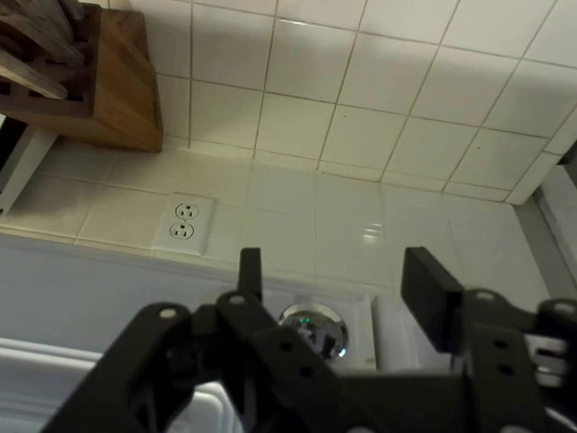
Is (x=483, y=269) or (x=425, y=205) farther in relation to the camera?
(x=425, y=205)

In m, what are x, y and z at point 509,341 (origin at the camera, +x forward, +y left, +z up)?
(0.100, -0.048, -0.027)

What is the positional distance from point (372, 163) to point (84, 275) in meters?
0.64

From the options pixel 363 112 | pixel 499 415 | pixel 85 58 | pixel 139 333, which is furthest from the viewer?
pixel 363 112

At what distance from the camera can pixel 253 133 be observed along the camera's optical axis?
2.431 feet

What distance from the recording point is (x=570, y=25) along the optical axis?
60.0cm

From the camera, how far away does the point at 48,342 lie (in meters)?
0.18

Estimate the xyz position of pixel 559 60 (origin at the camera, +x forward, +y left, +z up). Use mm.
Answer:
(635, -369, 213)

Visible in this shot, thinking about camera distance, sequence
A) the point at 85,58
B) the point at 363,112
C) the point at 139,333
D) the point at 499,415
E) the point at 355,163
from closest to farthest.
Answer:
the point at 499,415
the point at 139,333
the point at 85,58
the point at 363,112
the point at 355,163

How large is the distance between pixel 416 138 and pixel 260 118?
0.26 metres

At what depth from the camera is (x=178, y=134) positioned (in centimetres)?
74.6

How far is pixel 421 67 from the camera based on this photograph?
25.46 inches

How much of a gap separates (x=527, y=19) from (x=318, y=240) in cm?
40.2

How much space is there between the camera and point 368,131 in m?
0.73

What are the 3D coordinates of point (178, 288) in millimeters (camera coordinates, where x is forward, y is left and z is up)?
(210, 54, -35)

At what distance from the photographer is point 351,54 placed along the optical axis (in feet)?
2.08

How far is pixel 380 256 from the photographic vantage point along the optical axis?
695 mm

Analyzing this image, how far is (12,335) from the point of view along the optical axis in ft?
0.58

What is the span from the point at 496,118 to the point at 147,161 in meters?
0.56

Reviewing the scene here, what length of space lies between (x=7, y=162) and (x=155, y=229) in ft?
0.70

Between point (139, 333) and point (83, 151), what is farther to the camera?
point (83, 151)

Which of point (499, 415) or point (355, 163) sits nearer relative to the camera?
point (499, 415)

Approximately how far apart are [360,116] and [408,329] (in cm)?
53.6
